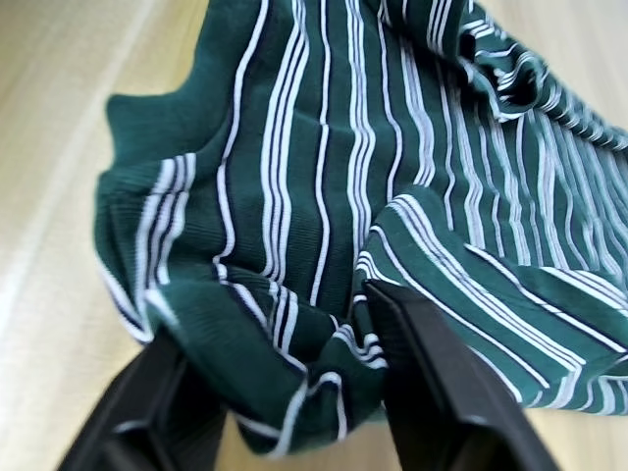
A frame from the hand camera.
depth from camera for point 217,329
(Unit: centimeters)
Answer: Around 6.3 centimeters.
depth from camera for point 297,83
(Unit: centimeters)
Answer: Around 12.4 centimeters.
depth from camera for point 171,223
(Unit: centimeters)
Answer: Around 8.0 centimeters.
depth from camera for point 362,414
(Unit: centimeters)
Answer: Around 7.0 centimeters.
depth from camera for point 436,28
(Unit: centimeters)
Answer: Around 16.1 centimeters.
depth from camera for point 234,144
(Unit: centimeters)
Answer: Around 10.2 centimeters.
